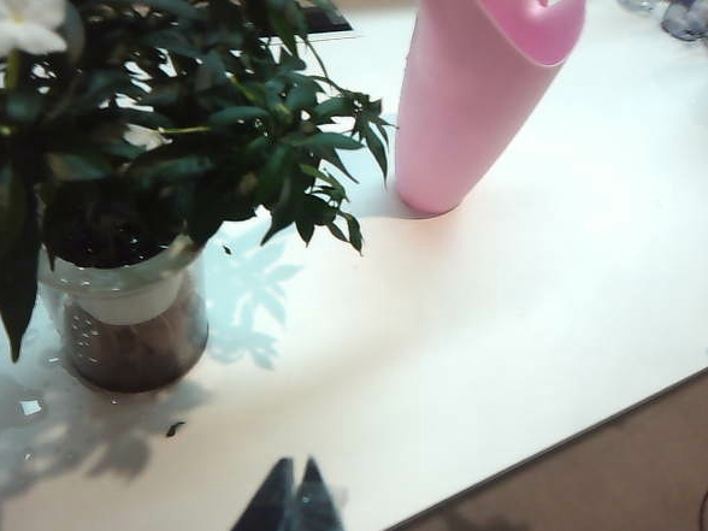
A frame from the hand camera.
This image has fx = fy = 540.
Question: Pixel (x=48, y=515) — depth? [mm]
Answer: 344

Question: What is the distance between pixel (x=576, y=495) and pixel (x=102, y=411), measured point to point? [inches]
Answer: 39

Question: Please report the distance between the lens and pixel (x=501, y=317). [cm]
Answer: 50

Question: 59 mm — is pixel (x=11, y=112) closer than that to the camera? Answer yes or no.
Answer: no

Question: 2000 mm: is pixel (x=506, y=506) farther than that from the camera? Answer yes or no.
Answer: no

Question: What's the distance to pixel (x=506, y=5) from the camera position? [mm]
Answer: 494

